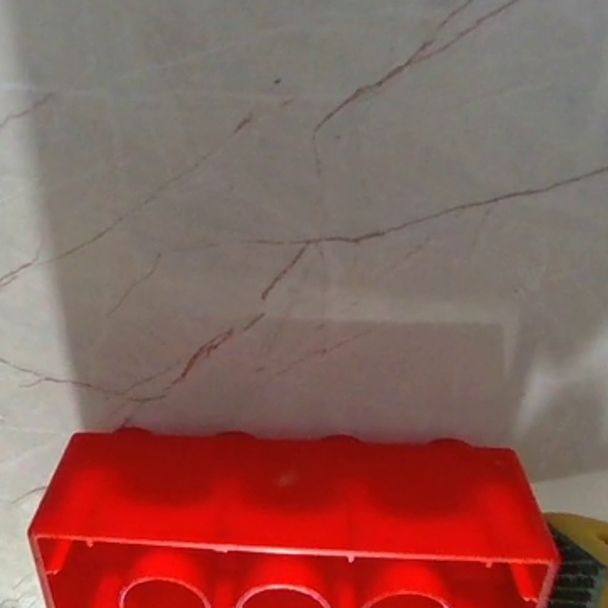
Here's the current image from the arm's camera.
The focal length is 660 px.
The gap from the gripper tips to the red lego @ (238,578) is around 0.4 cm.
